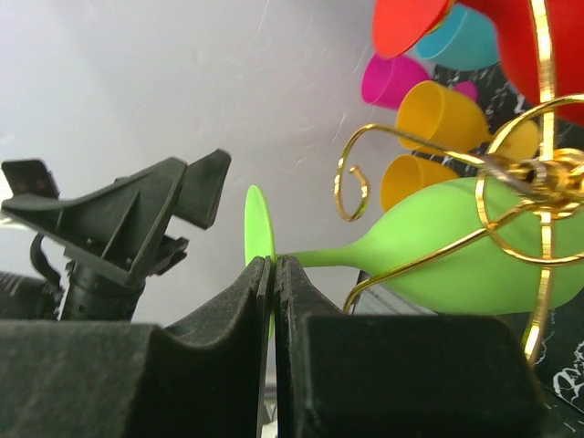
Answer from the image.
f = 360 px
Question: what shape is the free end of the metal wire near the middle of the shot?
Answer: It curls around into a hook-like scroll.

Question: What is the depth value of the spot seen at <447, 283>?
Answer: Roughly 16 cm.

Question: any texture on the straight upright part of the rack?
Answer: Yes, it has a twisted, rope-like look.

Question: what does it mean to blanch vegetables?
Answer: Boil briefly, then chill in ice water

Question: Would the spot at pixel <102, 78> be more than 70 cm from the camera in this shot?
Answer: No.

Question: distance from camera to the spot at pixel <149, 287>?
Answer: Roughly 65 cm.

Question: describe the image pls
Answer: A black gripper is at the stem of a green plastic goblet by a gold wire rack, with a red one above and several colorful cups behind.

